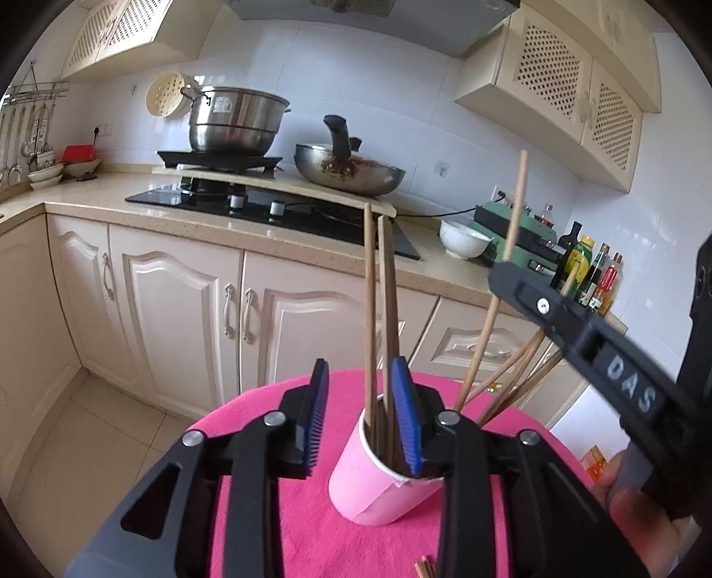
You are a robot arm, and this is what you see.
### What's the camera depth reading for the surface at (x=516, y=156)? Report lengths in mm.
900

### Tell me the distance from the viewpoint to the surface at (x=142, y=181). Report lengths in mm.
680

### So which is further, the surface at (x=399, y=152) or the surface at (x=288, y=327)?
surface at (x=399, y=152)

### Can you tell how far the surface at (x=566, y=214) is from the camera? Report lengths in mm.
1008

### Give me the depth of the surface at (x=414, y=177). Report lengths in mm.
959

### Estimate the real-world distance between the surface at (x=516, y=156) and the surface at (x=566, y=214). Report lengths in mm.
410

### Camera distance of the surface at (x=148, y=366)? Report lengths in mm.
662

